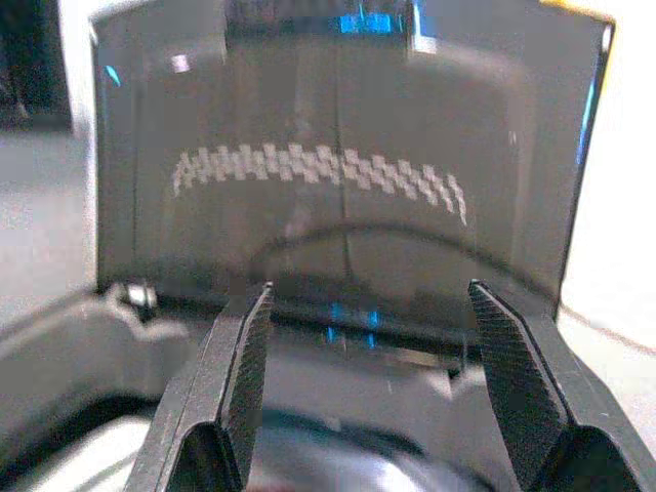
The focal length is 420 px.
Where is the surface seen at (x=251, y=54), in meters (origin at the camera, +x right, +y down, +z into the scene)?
(-0.064, -0.153, 0.344)

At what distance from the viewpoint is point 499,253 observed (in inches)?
13.11

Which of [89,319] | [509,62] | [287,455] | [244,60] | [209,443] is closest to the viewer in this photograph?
[209,443]

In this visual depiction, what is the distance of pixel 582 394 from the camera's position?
0.069 meters

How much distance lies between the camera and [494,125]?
316 mm

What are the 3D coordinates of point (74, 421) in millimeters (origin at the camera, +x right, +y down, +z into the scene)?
(-236, 172, 379)

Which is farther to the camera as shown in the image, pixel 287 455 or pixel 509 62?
pixel 287 455

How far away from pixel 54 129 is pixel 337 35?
0.405 meters

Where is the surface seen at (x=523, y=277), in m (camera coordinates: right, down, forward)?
(0.157, 0.032, 0.330)

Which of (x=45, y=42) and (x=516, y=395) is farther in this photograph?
(x=45, y=42)

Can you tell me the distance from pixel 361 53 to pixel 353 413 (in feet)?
1.020

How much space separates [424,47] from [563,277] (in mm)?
207

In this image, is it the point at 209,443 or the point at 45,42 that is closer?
the point at 209,443

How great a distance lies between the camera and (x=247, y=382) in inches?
3.17

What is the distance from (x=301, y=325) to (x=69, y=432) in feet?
0.781

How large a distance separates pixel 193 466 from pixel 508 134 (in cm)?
31.7

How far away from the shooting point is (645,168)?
1.109 ft

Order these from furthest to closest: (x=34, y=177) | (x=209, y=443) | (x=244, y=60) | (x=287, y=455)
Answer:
1. (x=34, y=177)
2. (x=287, y=455)
3. (x=244, y=60)
4. (x=209, y=443)

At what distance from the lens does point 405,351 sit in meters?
0.355

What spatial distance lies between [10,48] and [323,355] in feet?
1.663

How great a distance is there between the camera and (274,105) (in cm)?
35.2

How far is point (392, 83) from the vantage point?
1.064ft

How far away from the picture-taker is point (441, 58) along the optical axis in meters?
0.313
